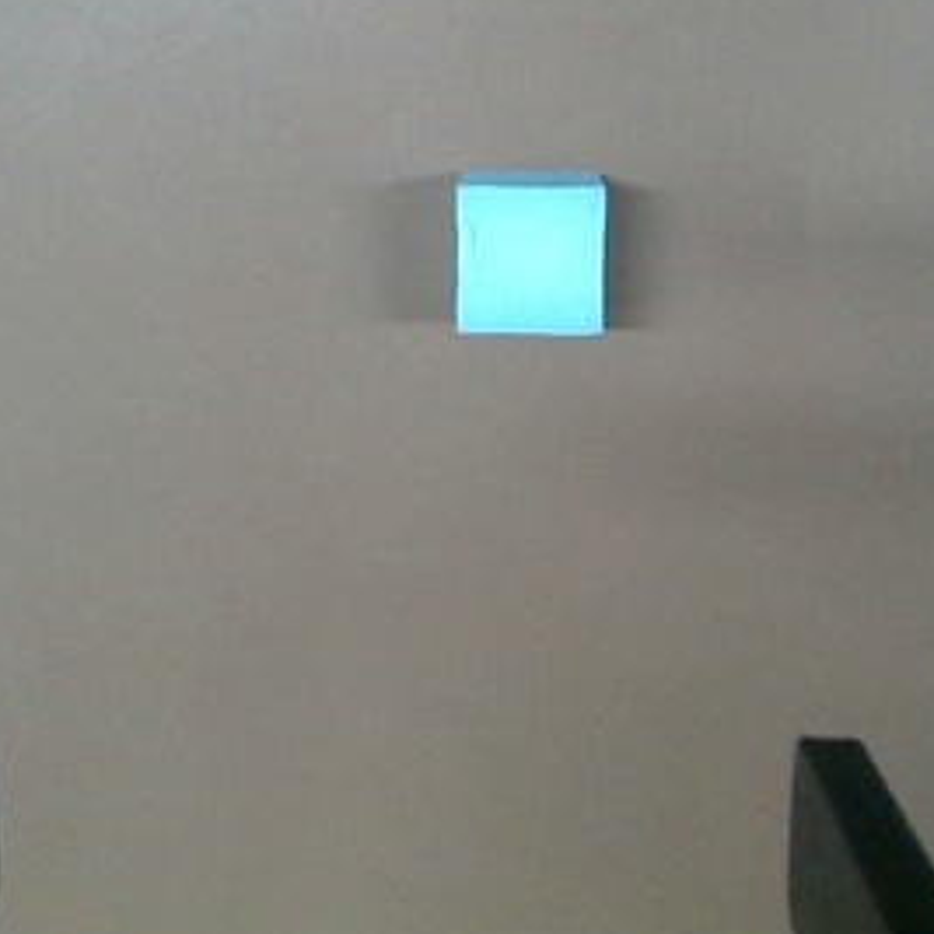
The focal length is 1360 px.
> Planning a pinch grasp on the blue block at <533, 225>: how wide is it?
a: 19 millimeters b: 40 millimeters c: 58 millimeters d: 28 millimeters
c
